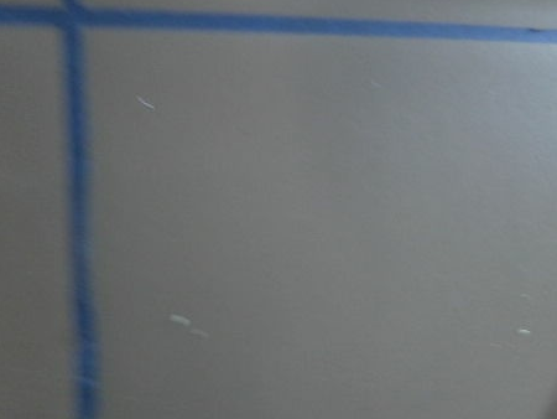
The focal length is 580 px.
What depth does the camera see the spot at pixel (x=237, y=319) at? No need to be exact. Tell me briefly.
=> I'd say 0.30 m.
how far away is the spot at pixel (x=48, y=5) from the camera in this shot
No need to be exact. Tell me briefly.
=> About 0.27 m from the camera.
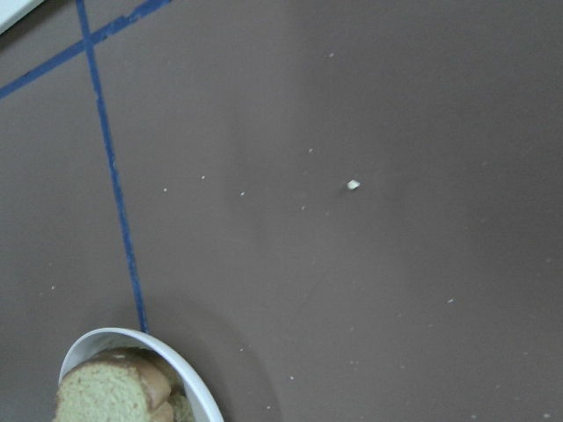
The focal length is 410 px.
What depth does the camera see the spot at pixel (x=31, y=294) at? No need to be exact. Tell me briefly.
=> I'd say 0.43 m.
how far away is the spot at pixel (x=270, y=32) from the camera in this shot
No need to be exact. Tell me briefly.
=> About 0.26 m from the camera.
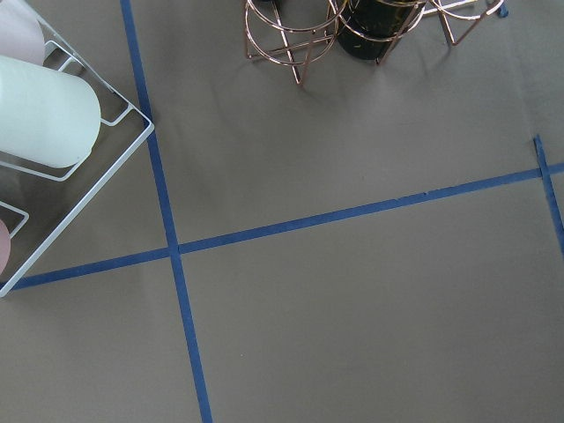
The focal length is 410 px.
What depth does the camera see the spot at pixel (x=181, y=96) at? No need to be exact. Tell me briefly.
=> I'd say 0.42 m.
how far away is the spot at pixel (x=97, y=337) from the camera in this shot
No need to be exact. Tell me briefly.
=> About 0.40 m from the camera.
